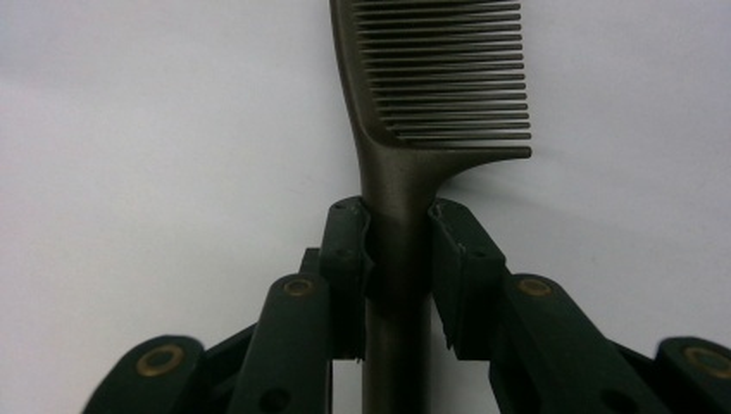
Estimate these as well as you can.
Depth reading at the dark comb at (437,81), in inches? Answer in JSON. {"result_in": 3.3}
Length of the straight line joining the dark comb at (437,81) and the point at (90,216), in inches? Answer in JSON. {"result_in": 4.8}
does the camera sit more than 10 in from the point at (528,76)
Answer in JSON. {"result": false}
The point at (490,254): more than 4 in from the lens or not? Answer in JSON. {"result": false}
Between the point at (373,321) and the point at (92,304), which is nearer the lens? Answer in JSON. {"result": "point at (373,321)"}
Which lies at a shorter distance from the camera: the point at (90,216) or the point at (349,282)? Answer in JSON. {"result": "point at (349,282)"}
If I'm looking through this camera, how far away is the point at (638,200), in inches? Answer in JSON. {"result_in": 4.5}
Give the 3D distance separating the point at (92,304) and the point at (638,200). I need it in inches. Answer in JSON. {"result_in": 7.1}
